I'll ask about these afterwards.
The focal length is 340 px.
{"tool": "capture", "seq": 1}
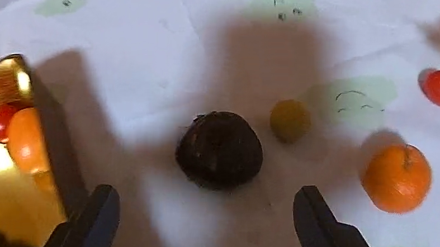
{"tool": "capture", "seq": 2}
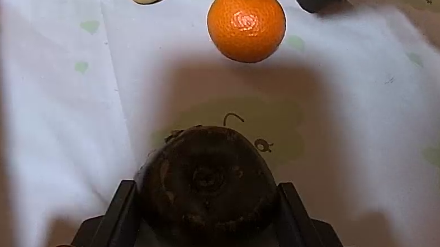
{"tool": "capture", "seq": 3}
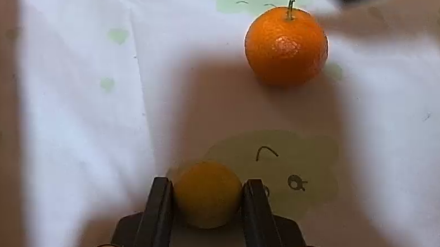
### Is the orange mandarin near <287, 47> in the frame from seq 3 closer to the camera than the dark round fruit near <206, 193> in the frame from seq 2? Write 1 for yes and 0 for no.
0

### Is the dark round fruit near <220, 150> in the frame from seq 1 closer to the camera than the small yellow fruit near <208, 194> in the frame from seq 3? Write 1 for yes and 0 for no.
0

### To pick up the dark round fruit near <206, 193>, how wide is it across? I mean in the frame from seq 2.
43 mm.

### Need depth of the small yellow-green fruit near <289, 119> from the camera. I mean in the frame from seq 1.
196 mm.

